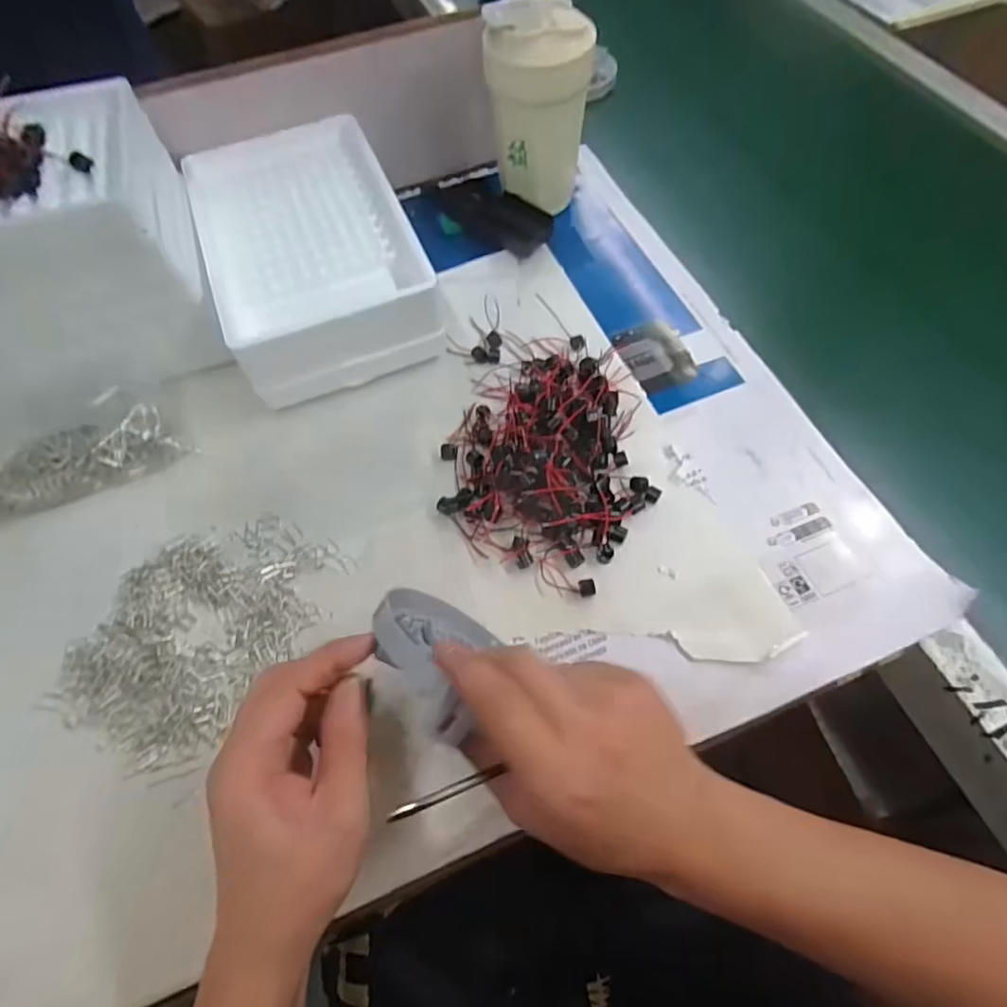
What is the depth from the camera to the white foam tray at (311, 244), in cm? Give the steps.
Edges: (283, 130), (354, 388)
Actual span across the line of sight ≈ 23.0 cm
Apparent span = √((354 - 283)² + (388 - 130)²) = 268 px
Focal length ≈ 580 px
Distance = focal length × actual span / apparent span = 580 × 23.0 / 268 = 49.8 cm
